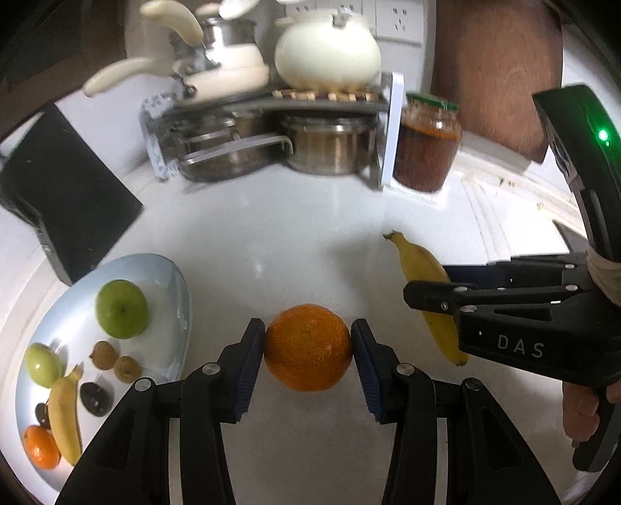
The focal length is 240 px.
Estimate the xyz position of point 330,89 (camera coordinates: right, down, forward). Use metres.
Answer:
(0.031, -0.236, 0.259)

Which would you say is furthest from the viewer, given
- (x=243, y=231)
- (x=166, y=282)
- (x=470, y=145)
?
(x=470, y=145)

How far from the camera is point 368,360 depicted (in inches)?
3.26

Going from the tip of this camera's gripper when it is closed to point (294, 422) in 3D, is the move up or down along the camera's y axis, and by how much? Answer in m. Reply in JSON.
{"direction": "down", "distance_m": 0.070}

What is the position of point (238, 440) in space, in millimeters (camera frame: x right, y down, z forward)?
(-46, 118, 122)

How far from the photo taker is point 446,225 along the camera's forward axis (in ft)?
0.885

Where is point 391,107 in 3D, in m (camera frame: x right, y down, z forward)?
(0.096, -0.178, 0.217)

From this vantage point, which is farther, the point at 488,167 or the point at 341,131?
the point at 488,167

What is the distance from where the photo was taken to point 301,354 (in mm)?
99

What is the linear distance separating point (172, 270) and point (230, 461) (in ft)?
0.543

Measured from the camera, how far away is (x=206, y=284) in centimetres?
21.4

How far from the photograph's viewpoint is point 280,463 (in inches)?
4.44

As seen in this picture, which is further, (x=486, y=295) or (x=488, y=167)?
(x=488, y=167)

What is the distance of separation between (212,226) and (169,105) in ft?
0.887

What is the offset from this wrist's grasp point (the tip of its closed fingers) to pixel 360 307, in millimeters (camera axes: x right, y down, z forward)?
(44, 2, 64)

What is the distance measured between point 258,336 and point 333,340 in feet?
0.111

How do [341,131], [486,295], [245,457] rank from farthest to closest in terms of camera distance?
[341,131], [245,457], [486,295]

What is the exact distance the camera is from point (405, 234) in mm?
258

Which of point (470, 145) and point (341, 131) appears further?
point (470, 145)

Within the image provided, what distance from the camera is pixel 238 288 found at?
0.693 ft

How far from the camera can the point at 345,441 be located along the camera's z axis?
0.402 ft

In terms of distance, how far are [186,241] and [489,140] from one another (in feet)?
1.808

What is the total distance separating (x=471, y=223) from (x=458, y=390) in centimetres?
29.2

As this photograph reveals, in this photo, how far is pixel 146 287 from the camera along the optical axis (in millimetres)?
200

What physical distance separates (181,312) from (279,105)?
0.259m

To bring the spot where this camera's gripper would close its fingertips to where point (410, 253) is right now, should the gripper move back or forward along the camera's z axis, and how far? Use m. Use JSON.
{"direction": "forward", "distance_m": 0.024}

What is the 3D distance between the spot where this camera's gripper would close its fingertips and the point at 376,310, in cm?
8.5
